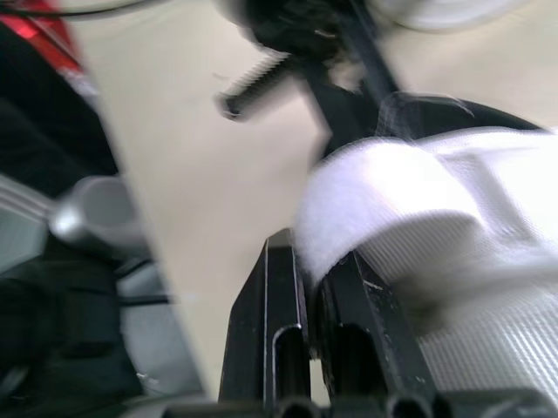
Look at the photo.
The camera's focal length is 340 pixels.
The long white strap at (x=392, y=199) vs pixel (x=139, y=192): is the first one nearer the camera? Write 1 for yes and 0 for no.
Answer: 1
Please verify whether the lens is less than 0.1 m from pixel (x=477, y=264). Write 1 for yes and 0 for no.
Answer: 1
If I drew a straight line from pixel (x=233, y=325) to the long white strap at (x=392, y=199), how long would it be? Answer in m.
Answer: roughly 0.039 m
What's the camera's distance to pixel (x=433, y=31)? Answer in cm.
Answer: roughly 17.6 cm
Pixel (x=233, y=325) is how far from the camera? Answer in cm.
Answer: roughly 6.4 cm
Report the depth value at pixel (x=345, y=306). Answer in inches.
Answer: roughly 2.5 in
